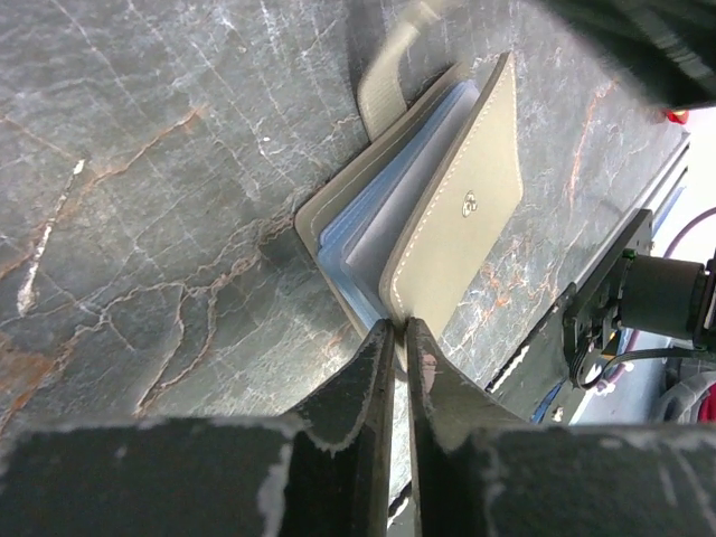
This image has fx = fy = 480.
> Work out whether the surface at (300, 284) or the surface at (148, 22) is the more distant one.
the surface at (300, 284)
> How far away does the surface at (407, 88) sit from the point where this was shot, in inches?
6.8 inches
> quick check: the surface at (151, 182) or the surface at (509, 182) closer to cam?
the surface at (151, 182)
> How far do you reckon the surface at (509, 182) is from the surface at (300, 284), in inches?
3.4 inches
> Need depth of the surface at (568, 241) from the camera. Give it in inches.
12.3 inches
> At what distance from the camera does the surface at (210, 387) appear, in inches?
5.4 inches
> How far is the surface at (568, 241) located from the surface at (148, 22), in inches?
11.0 inches
